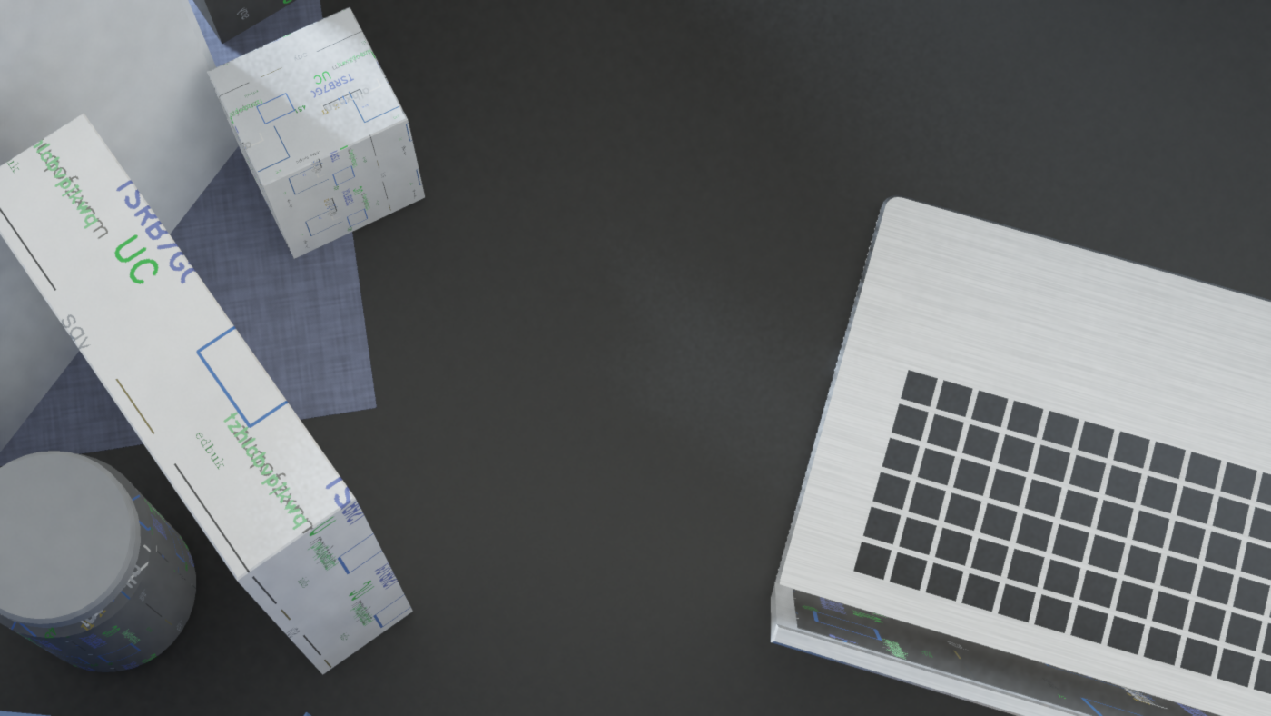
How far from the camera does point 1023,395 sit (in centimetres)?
114.4

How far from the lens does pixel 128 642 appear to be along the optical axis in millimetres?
1050

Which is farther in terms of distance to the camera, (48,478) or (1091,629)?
(1091,629)

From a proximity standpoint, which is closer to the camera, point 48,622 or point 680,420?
point 48,622

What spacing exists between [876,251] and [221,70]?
353 millimetres

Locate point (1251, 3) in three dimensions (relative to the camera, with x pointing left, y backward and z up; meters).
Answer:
(-0.343, -1.220, 0.197)

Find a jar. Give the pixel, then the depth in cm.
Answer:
[89, 563], 98.0 cm

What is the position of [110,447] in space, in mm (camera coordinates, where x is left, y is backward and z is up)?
(273, -1140, -47)

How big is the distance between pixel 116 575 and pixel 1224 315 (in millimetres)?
584

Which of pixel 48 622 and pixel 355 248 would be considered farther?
pixel 355 248

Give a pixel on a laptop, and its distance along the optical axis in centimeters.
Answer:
(1039, 480), 113.1 centimeters

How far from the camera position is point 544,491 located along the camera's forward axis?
113.8 centimetres

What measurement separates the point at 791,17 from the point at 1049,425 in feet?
0.881

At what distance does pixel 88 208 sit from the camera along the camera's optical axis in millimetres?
887

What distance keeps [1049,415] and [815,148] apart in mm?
193

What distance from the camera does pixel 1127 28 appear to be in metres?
1.214

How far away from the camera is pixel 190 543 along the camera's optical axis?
112.8cm

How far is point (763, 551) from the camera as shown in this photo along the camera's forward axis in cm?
113.1

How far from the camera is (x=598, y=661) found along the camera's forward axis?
111.4cm
